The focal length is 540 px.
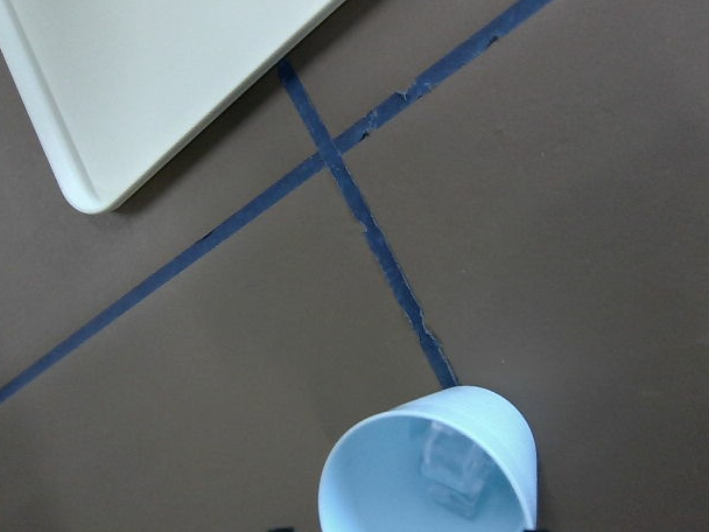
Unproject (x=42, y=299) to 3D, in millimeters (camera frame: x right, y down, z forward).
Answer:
(-225, 24, 392)

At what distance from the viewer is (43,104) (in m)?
0.38

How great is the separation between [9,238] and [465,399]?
1.195ft

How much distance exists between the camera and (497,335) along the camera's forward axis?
25.2 cm

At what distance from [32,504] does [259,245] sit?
0.28 m

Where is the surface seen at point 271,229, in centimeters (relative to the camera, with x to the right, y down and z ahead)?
(-4.7, -2.1, 30.5)

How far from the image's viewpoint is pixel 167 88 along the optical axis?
1.089 ft

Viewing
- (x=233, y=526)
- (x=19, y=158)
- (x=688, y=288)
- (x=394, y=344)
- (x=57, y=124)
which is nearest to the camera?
(x=688, y=288)

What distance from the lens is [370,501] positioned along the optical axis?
219 mm

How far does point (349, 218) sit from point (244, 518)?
0.19 metres

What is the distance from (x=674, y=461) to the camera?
0.729 feet

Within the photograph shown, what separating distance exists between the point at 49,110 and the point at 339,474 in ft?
1.07

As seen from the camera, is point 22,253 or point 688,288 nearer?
point 688,288

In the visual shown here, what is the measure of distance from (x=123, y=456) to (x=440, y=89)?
30.6 cm

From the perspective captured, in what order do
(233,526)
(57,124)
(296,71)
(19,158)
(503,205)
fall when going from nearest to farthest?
(503,205), (296,71), (233,526), (57,124), (19,158)

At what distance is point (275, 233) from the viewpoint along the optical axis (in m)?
0.30

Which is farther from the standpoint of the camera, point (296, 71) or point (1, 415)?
point (1, 415)

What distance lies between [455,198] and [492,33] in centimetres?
7.8

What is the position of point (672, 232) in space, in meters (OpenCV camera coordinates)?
(0.131, -0.014, 0.220)

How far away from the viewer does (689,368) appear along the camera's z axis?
0.718 ft

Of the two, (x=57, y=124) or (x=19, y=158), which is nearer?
(x=57, y=124)

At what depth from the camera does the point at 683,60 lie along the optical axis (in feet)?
0.71

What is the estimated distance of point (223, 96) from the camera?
0.985ft
